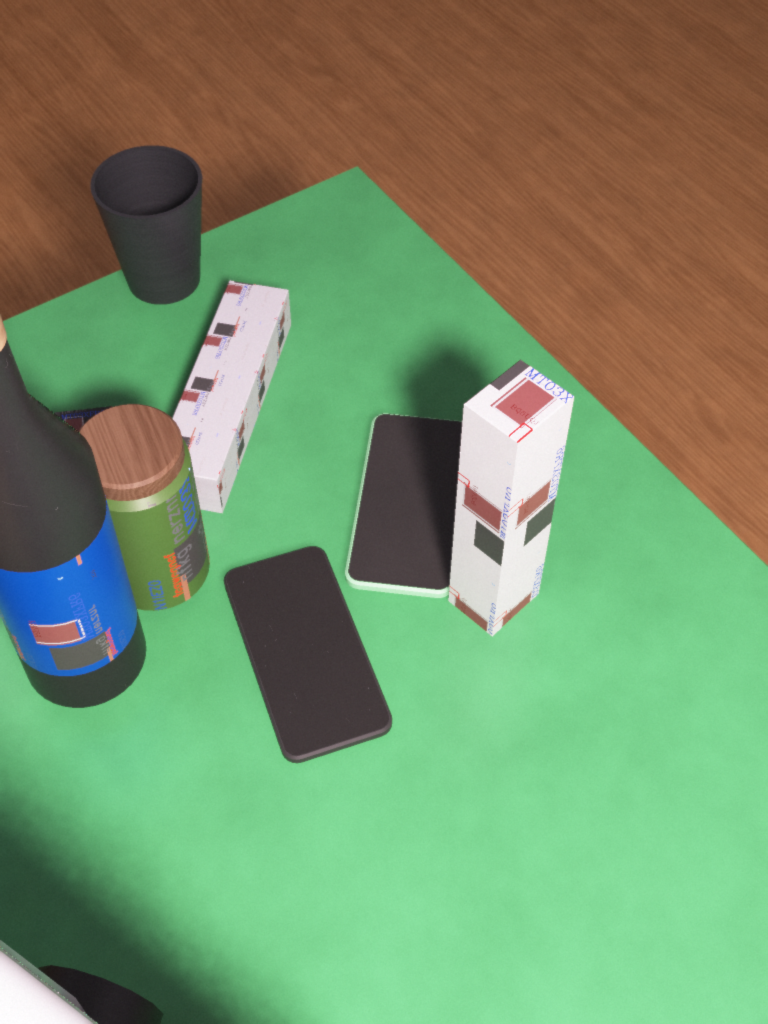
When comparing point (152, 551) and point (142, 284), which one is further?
point (142, 284)

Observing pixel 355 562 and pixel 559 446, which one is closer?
pixel 559 446

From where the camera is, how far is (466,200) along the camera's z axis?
2.458m

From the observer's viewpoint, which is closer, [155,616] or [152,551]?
[152,551]

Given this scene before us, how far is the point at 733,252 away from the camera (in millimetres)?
2377

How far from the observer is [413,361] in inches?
38.42

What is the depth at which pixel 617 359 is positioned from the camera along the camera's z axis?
2220 mm

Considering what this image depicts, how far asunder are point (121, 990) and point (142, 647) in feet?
0.903

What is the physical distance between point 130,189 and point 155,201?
0.074 feet

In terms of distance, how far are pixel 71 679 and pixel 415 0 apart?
7.898ft

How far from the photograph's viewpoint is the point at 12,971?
14.09 inches

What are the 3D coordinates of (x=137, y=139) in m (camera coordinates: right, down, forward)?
(-0.481, -0.728, 2.561)

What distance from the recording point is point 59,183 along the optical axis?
2484 millimetres

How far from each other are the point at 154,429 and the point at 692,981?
42.9 cm

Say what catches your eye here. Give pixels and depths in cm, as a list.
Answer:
- phone (306, 654): 81.8 cm
- jar (151, 502): 75.5 cm

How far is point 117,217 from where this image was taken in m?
0.930

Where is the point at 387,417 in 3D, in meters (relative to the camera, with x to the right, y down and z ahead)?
(0.002, -0.067, 0.933)

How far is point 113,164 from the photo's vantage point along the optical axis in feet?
3.172
